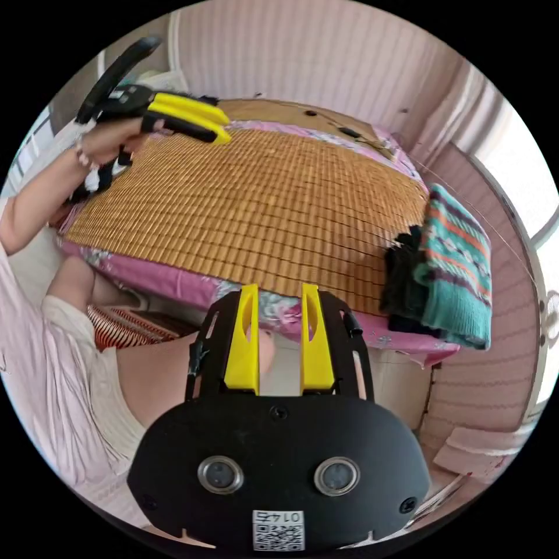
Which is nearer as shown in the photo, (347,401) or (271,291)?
(347,401)

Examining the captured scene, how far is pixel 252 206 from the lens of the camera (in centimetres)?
44.3

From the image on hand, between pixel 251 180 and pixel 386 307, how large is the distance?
0.559 meters

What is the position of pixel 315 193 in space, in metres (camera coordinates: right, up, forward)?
(0.118, 0.305, 0.485)

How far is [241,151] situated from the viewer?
557mm

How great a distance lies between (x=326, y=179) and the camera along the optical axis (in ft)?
1.710

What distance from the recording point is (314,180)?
0.512m

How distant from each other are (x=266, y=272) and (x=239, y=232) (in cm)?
13.8

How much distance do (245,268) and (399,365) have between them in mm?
1279

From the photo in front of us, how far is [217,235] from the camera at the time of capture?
40.3 cm

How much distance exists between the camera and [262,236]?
1.348 feet

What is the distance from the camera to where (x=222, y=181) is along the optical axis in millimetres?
478

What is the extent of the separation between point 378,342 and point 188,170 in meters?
0.886

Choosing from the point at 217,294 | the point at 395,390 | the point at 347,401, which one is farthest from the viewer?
the point at 395,390

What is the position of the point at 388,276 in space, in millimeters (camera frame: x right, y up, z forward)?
(301, 23, 397)

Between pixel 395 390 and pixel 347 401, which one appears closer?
pixel 347 401

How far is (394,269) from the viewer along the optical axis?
35.7 cm

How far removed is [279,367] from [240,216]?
2.464 ft

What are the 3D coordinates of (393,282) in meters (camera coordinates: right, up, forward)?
(0.285, 0.006, 0.352)

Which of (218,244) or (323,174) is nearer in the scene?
(218,244)

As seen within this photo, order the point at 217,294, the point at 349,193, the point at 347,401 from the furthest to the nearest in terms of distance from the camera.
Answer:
the point at 349,193
the point at 217,294
the point at 347,401

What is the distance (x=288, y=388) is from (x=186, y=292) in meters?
0.731

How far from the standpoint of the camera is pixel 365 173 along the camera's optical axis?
58.2cm
